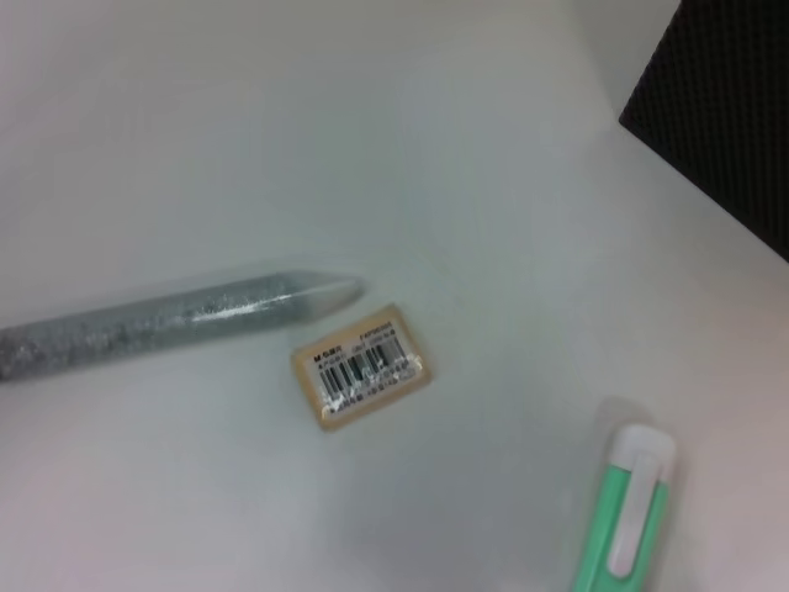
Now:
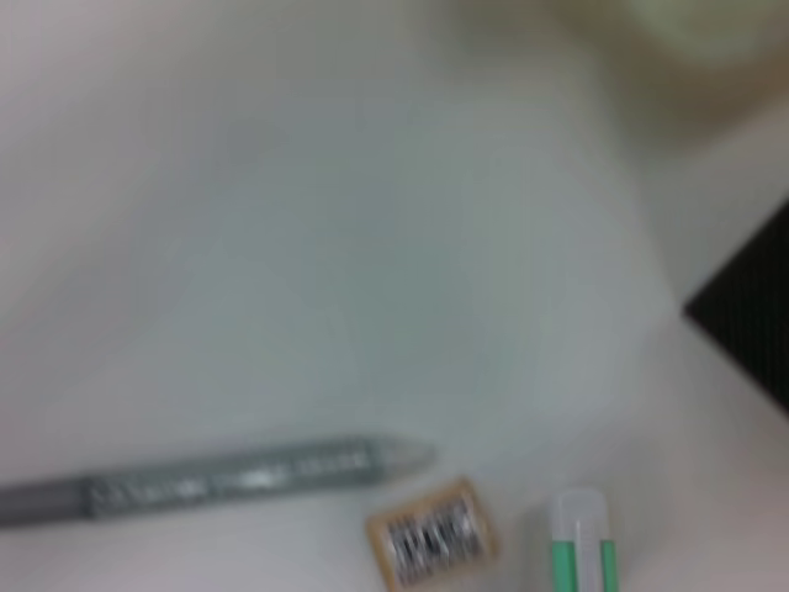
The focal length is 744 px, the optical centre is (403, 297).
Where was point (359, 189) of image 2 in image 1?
[262, 8]
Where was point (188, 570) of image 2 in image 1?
[110, 421]
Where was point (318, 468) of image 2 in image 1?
[237, 305]
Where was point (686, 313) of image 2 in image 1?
[621, 120]
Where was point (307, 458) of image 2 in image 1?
[224, 296]
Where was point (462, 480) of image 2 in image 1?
[392, 307]
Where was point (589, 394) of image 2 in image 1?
[522, 210]
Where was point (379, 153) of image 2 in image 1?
out of view
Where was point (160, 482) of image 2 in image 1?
[68, 332]
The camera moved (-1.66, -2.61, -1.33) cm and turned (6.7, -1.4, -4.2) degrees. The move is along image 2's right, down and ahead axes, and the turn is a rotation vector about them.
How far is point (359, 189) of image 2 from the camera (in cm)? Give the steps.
In image 1: (262, 8)
Lens distortion: small
Corrected for the turn = (262, 8) rotated by (-6.7, 1.4, 4.2) degrees = (303, 97)
Parallax in y = 97 - 189 = -92 px
Pixels from centre = 97 - 297 = -200 px
Depth = (focal length * move down - pixels from centre * move ahead) / parallax = (744 * (-2.61) - (-200) * (-1.33)) / (-92) = (-1941.84 - 266) / (-92) = -2207.84 / (-92) = 24.0 cm
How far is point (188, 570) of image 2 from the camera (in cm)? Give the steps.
In image 1: (110, 421)
Lens distortion: small
Corrected for the turn = (110, 421) rotated by (-6.7, 1.4, 4.2) degrees = (112, 489)
Parallax in y = 489 - 570 = -81 px
Pixels from centre = 489 - 297 = 192 px
Depth = (focal length * move down - pixels from centre * move ahead) / parallax = (744 * (-2.61) - 192 * (-1.33)) / (-81) = (-1941.84 - (-255.36)) / (-81) = -1686.48 / (-81) = 20.8 cm
